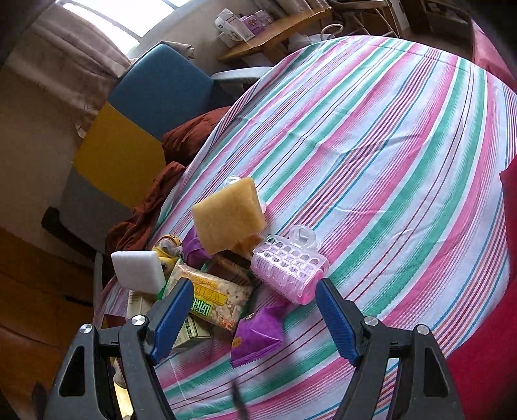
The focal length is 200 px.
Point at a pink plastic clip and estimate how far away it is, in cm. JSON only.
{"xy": [287, 271], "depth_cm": 15.6}
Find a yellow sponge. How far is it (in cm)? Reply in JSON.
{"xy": [227, 215], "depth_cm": 18.9}
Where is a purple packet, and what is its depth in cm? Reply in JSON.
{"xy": [257, 336], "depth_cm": 13.8}
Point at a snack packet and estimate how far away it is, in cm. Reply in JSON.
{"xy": [213, 300], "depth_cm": 19.3}
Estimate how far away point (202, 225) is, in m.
0.195
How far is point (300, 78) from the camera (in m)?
0.312
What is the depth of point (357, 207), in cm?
17.2
